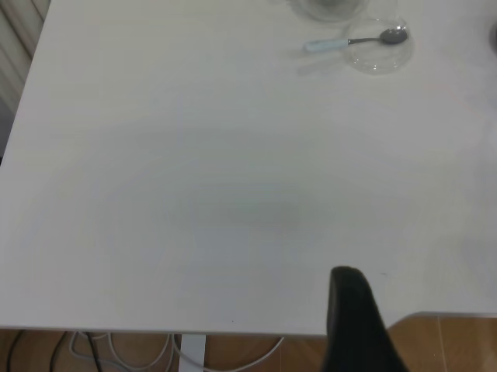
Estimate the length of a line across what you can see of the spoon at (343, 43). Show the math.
Actual span ≈ 12.5 cm
Edges: (305, 50), (406, 33)
Span in pixels = sqrt((406 - 305)^2 + (50 - 33)^2) = 102 px
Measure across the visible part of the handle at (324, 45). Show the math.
Actual span ≈ 5.4 cm
Edges: (303, 47), (347, 43)
Span in pixels = sqrt((347 - 303)^2 + (47 - 43)^2) = 44 px
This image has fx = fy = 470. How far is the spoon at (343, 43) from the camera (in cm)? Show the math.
Distance = focal length * actual span / span in pixels = 470 * 12.5 / 102 = 57.6 cm
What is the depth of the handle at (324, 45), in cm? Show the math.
Distance = focal length * actual span / span in pixels = 470 * 5.4 / 44 = 57.7 cm
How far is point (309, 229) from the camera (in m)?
0.482
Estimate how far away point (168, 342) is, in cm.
116.8
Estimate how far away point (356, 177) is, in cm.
50.6
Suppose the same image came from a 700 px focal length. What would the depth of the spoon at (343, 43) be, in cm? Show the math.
Distance = focal length * actual span / span in pixels = 700 * 12.5 / 102 = 85.8 cm
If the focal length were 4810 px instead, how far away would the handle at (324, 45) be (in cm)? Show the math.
Distance = focal length * actual span / span in pixels = 4810 * 5.4 / 44 = 590.3 cm
